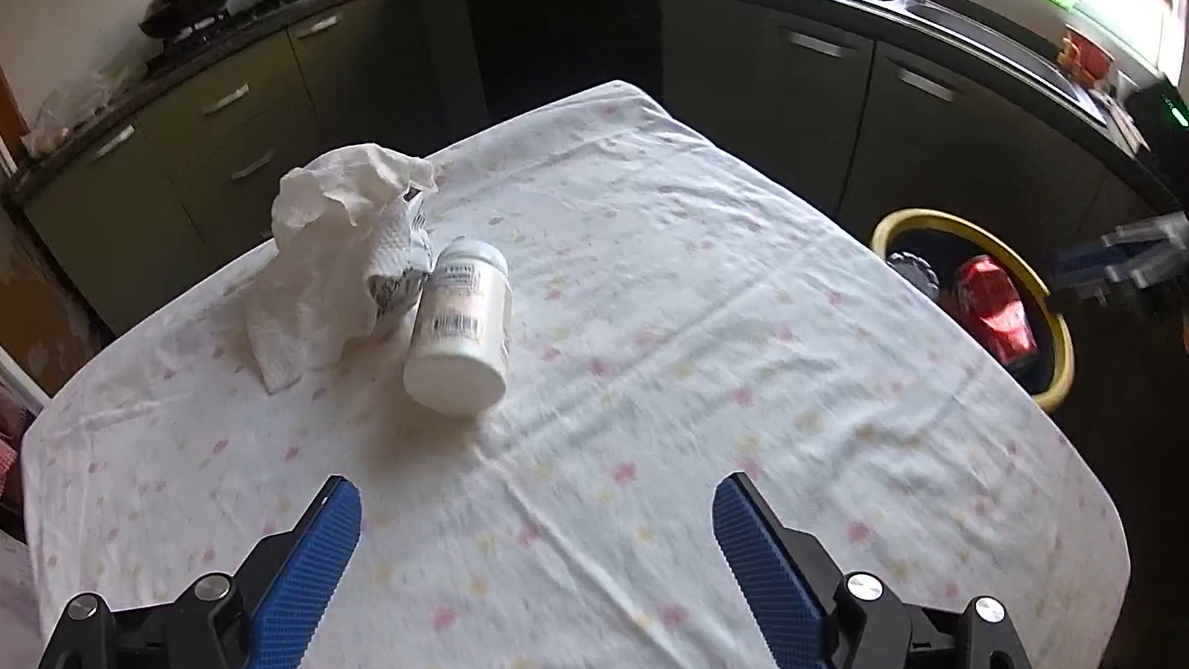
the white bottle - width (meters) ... 0.04
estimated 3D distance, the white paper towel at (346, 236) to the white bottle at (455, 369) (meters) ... 0.12
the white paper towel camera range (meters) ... 0.27
